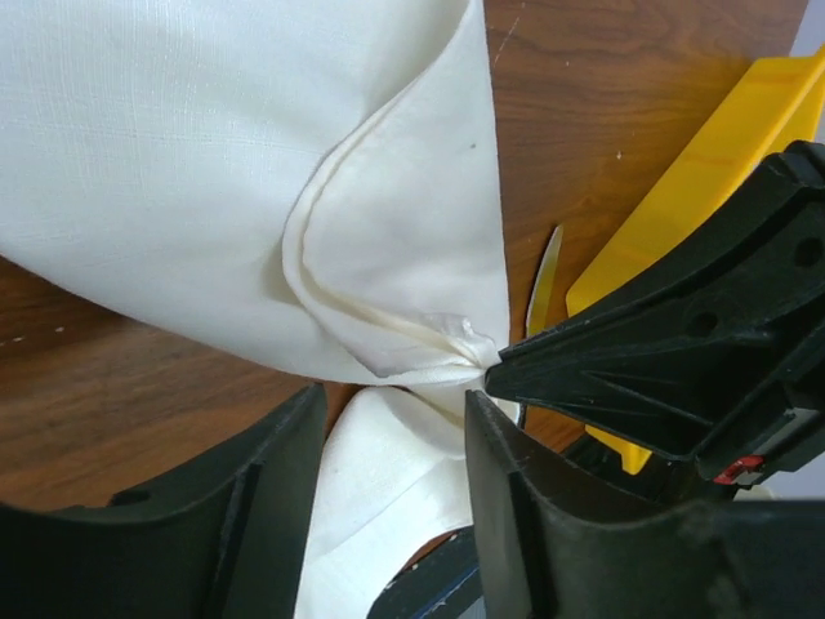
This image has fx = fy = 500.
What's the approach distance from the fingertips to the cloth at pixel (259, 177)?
Approximately 7.2 cm.
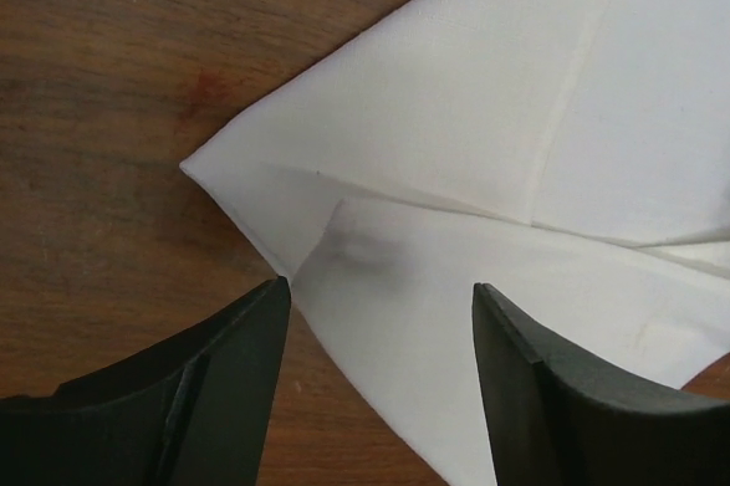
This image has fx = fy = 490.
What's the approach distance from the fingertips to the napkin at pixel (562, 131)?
Approximately 8.7 cm.
